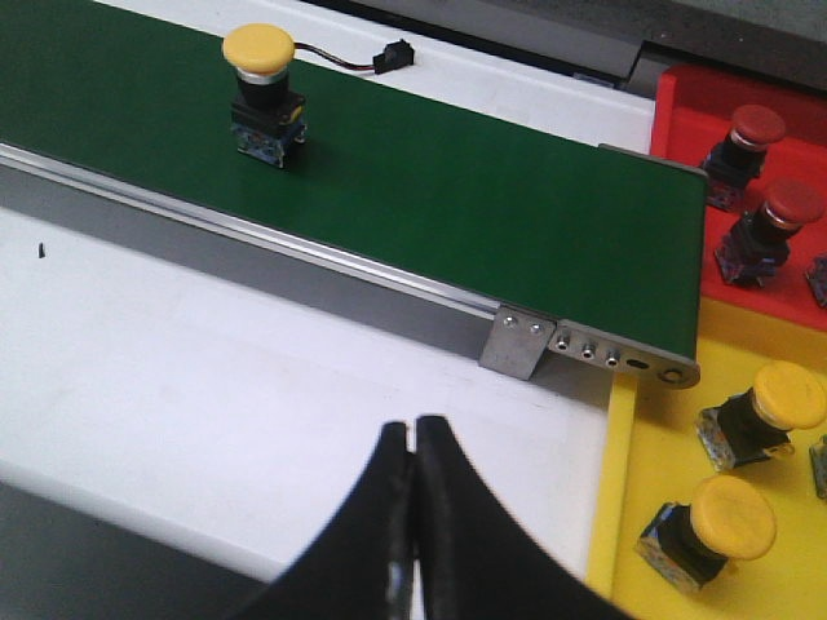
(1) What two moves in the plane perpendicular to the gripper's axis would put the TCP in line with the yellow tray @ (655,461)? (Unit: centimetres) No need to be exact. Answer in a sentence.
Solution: To line the gripper up with the yellow tray @ (655,461) in its own frame, it should move 14 cm to the right and 16 cm down.
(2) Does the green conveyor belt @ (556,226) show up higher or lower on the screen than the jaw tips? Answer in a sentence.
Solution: The green conveyor belt @ (556,226) is higher in the frame.
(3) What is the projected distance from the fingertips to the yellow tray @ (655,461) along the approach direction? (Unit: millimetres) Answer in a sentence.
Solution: The approach-axis offset between the TCP and the yellow tray @ (655,461) is 225 mm.
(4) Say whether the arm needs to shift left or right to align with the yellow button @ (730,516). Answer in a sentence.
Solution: Aligning the TCP with the yellow button @ (730,516) requires a shift to the right.
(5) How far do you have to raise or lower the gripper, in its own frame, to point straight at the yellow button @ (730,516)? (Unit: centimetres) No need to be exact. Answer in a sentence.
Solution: The gripper's vertical error to the yellow button @ (730,516), expressed in its own frame, is 12 cm down.
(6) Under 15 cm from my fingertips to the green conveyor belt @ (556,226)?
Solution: No.
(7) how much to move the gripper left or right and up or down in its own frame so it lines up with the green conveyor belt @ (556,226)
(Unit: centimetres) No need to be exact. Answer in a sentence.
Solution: To center the green conveyor belt @ (556,226) on the tool axis, the gripper moves 8 cm to the right and 3 cm down.
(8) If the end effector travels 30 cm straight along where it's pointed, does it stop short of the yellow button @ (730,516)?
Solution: No.
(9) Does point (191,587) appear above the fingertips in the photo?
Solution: No.
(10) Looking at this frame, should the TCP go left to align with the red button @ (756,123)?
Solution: No.
